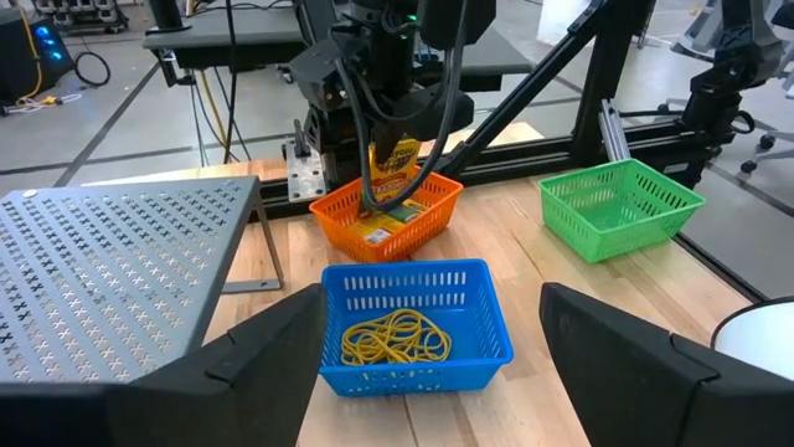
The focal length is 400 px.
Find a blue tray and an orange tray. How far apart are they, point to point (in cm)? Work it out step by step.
Blue tray: at (442, 287), depth ≈ 38.8 cm
Orange tray: at (335, 210), depth ≈ 48.1 cm
Difference in the image plane ≈ 14.1 cm
Depth difference = 48.1 - 38.8 = 9.3 cm
Straight-line distance = √(difference in the image plane² + depth difference²) = √(14.1² + 9.3²) = 16.9 cm
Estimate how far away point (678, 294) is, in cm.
40.9
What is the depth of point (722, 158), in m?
2.259
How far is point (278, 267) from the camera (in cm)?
42.1
